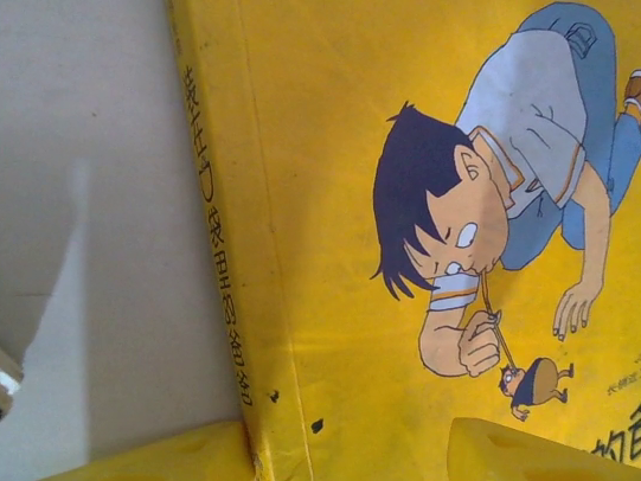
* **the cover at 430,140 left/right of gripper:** right
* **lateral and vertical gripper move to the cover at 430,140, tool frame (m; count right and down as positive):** [0.017, -0.055]
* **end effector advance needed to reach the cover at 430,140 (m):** 0.025
